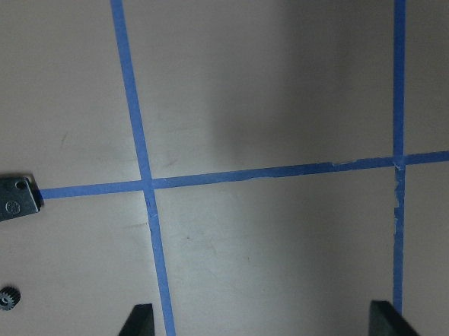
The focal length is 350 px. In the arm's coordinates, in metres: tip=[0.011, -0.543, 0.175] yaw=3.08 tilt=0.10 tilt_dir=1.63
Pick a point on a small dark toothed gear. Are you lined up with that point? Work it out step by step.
Small dark toothed gear: pixel (7, 298)
Going straight down, the gripper lands at: (243, 203)
Offset right in the picture ≈ -0.240 m
Offset up in the picture ≈ -0.092 m
Picture right, in the arm's axes = (cos(yaw), sin(yaw)) = (cos(3.08), sin(3.08)) = (-0.998, 0.062)
Picture up, in the arm's axes = (-sin(yaw), cos(yaw)) = (-0.062, -0.998)
Move = offset right × picture right + offset up × picture up = -0.240 × (-0.998, 0.062) + (-0.092) × (-0.062, -0.998) = (0.245, 0.077) m
Target = tip + move = (0.011, -0.543) + (0.245, 0.077) = (0.256, -0.466) m
Distance to move = √(0.245² + 0.077²) = 0.257 m
Lined up (within 0.02 m)? 0.257 ≥ 0.02, so no
